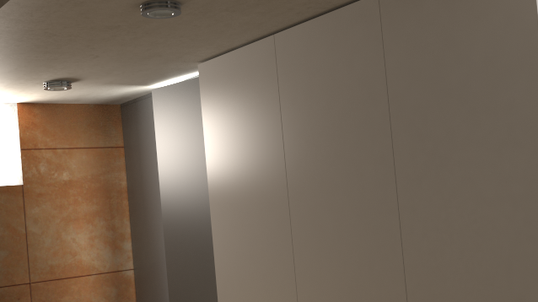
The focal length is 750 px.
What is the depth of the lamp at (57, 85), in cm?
483.5
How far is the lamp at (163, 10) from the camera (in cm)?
328.5
